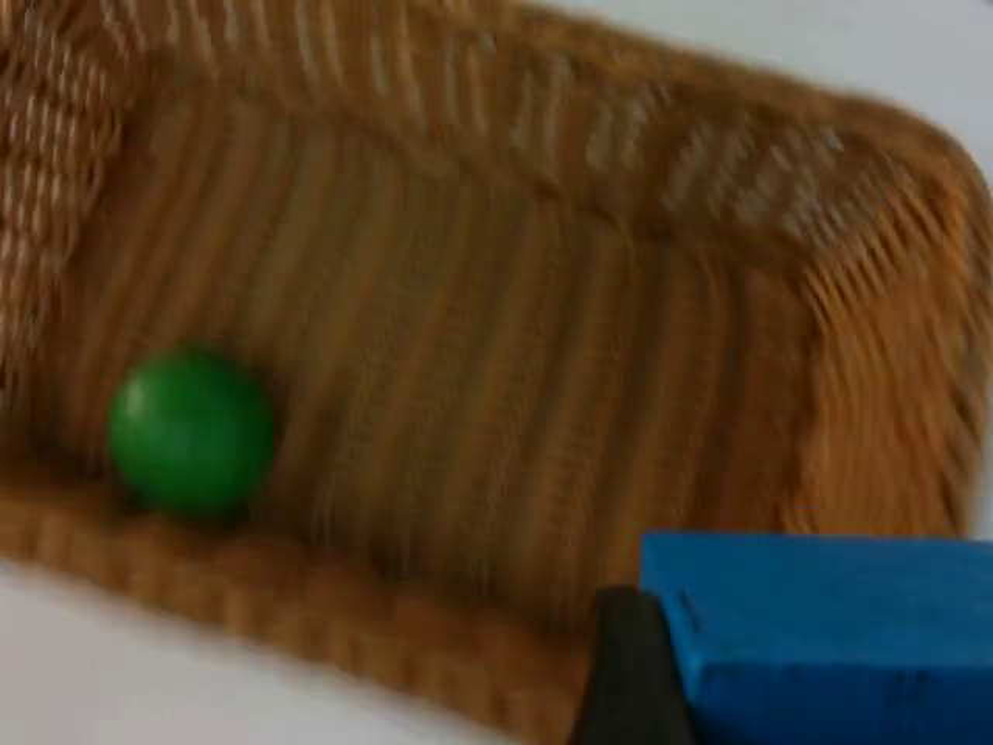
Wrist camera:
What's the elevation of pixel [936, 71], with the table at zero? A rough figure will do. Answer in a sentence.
It's 0.00 m up.
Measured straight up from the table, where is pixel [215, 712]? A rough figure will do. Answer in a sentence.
Its height is 0.00 m.
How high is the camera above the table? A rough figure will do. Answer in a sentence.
It's 0.29 m up.
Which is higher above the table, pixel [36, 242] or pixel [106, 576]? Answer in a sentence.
Pixel [106, 576] is higher.
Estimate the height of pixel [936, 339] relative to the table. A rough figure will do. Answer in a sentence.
It's 0.05 m up.
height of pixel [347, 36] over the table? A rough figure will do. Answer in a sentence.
Its height is 0.05 m.
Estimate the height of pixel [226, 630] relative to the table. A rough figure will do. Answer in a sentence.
Its height is 0.05 m.
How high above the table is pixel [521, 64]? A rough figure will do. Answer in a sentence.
Its height is 0.05 m.
